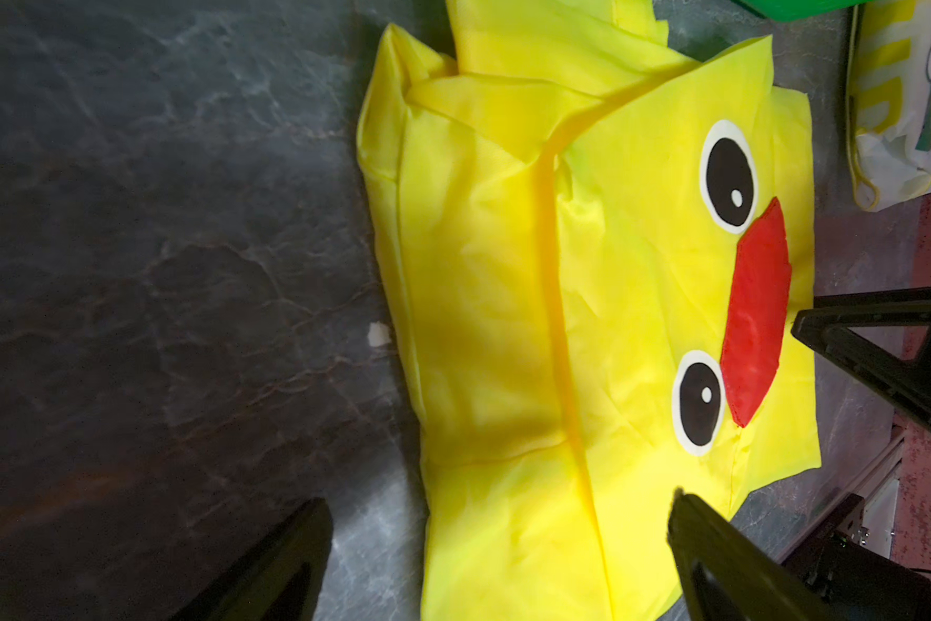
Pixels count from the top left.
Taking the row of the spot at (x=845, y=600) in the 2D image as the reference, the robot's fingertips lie above it.
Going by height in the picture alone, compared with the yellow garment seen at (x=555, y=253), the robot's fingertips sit lower.
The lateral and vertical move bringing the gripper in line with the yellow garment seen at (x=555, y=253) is 2 cm right and 6 cm up.
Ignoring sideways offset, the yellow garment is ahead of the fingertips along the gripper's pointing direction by 4 cm.
